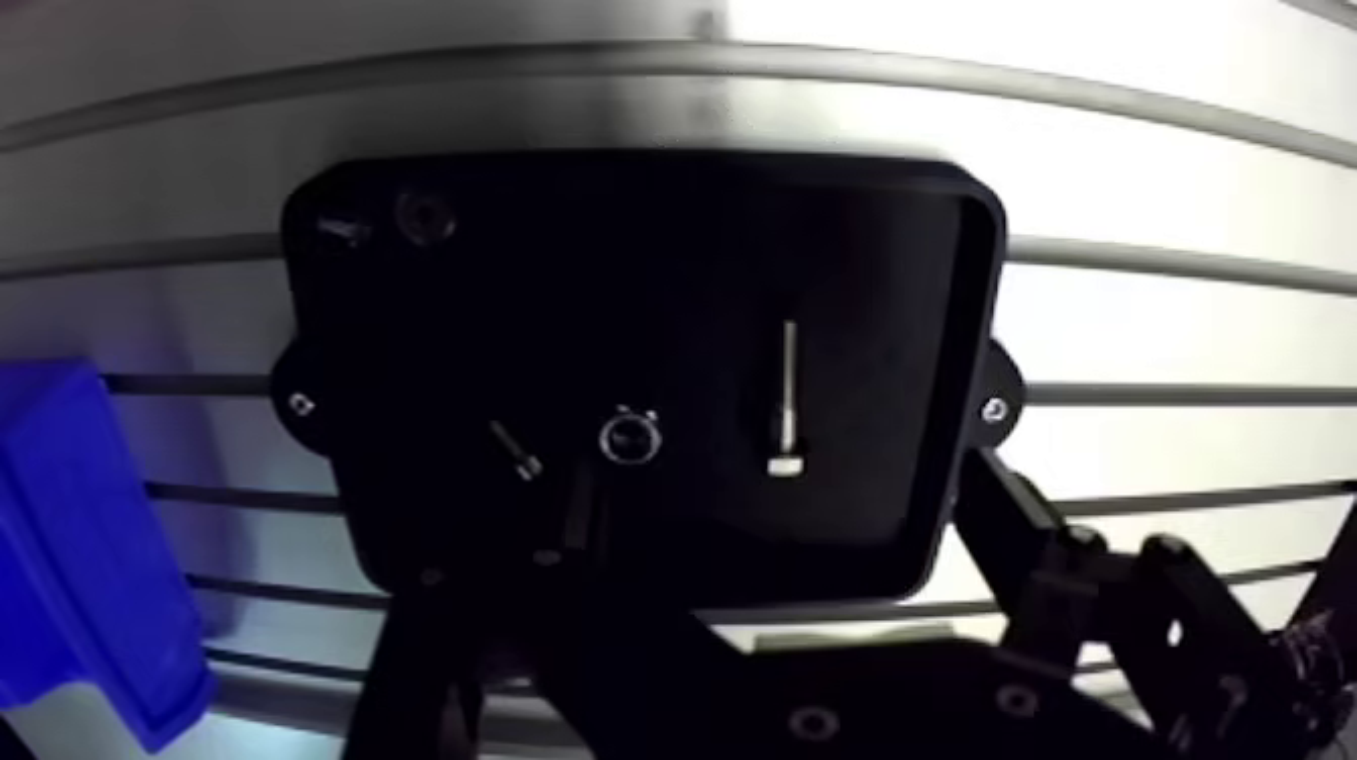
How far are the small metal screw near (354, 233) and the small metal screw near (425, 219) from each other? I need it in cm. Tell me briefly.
Straight line: 2.1 cm.
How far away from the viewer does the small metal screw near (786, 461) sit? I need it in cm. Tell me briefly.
Roughly 22.5 cm from the viewpoint.
